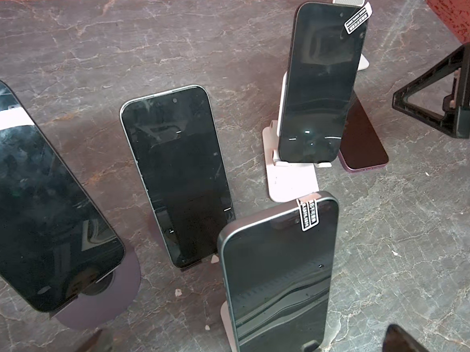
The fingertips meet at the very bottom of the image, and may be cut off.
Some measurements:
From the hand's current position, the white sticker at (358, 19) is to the right.
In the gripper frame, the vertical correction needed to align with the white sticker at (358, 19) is 10.5 cm up.
